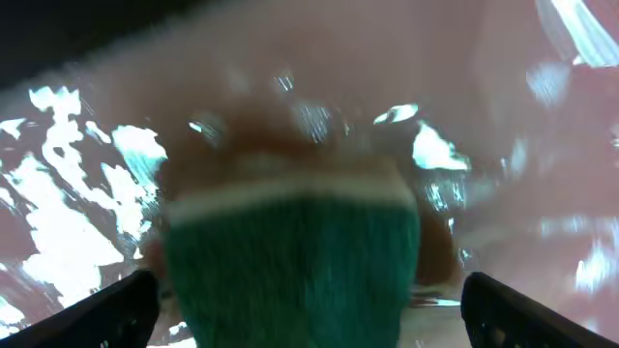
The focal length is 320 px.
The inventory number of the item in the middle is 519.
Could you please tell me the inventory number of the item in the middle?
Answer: Inventory number 519.
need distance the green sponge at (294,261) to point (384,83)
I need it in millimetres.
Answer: 51 mm
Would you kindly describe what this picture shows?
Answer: A blurry close-up shows a dark green, block-like item with a cream-coloured edge between two black gripper fingertips, over a shiny pinkish surface with bright reflections.
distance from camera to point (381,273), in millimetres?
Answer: 81 mm
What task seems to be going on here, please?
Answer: The gripper seems to be grasping or handling a green, sponge-like item over a shiny surface.
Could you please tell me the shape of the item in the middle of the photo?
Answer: It looks roughly rectangular, like a block.
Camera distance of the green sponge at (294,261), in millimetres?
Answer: 78 mm
